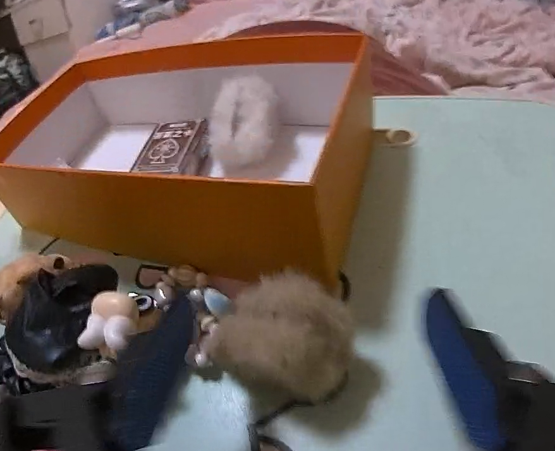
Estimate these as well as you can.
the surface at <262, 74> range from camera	0.234 m.
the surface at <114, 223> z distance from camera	0.184 m.
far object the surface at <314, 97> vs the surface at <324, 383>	The surface at <314, 97>.
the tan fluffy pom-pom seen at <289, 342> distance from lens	0.116 m.
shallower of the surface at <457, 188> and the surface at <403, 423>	The surface at <403, 423>.
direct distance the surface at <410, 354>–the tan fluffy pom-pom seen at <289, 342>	0.060 m.
